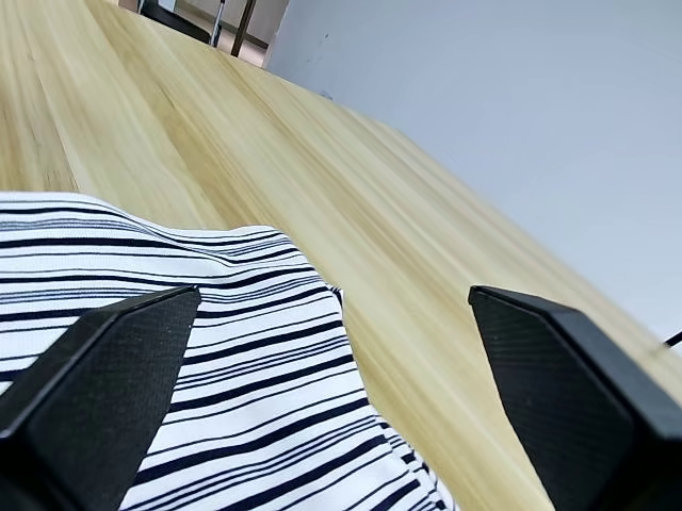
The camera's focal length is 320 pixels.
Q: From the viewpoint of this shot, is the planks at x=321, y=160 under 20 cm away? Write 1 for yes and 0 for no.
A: 0
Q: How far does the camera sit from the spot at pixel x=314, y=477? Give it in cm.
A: Along the camera's viewing axis, the spot at pixel x=314, y=477 is 14.1 cm out.
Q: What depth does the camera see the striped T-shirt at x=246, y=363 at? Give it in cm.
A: From the lens, the striped T-shirt at x=246, y=363 is about 16.7 cm away.
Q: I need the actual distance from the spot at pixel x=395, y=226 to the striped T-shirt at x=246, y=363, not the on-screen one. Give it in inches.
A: A string stretched from the spot at pixel x=395, y=226 to the striped T-shirt at x=246, y=363 would measure 11.6 in.
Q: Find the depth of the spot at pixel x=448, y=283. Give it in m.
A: The camera sees the spot at pixel x=448, y=283 at a depth of 0.359 m.
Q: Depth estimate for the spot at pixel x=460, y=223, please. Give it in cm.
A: From the lens, the spot at pixel x=460, y=223 is about 58.4 cm away.
